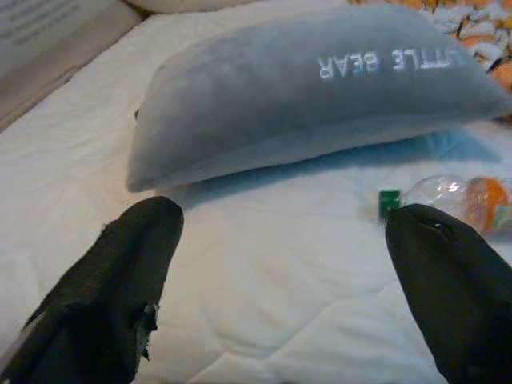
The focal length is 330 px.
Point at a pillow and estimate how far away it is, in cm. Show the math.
Location: (321, 87)
Edge pixels: (136, 122), (468, 52)
Size in pixels = sqrt((468 - 136)^2 + (122 - 52)^2) = 339 px
Real size ≈ 36.5 cm
Distance from the camera = focal length * real size / size in pixels = 330 * 36.5 / 339 = 35.5 cm
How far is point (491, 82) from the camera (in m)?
0.33
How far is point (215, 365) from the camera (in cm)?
30.8
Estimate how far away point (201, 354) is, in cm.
31.0
